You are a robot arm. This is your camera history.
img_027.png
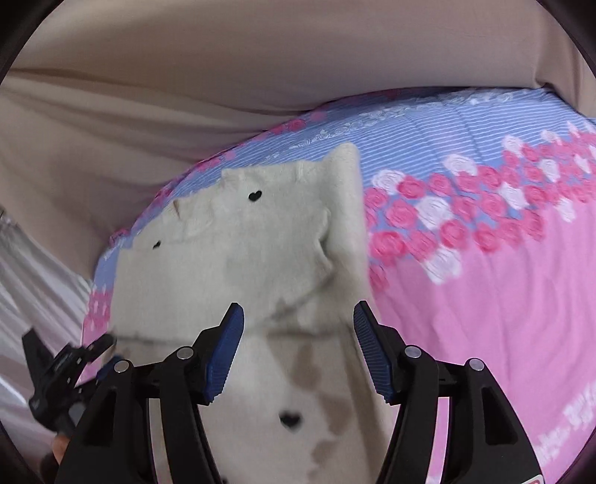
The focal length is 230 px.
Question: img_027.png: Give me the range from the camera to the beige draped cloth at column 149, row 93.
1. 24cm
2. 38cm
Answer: 1. 24cm

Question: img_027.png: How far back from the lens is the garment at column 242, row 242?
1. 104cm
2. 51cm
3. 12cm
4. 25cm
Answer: 4. 25cm

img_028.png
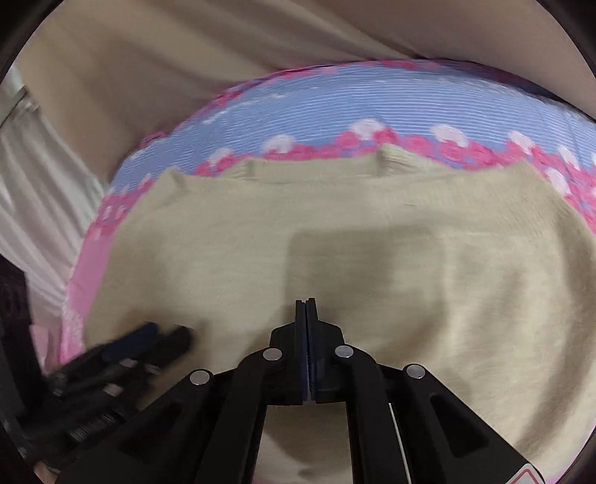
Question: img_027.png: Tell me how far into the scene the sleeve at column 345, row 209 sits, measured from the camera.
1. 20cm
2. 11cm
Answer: 1. 20cm

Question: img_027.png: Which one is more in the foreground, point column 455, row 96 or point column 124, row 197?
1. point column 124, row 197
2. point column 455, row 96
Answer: 2. point column 455, row 96

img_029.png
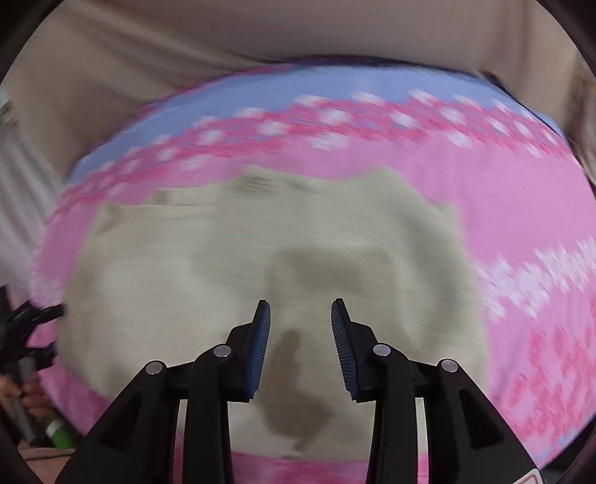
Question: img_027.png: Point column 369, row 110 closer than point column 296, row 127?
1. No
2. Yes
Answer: 2. Yes

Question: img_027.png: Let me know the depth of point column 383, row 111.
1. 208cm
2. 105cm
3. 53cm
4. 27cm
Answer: 4. 27cm

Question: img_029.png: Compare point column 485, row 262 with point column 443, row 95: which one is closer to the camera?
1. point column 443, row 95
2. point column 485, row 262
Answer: 2. point column 485, row 262

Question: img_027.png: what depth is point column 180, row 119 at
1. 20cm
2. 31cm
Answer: 2. 31cm

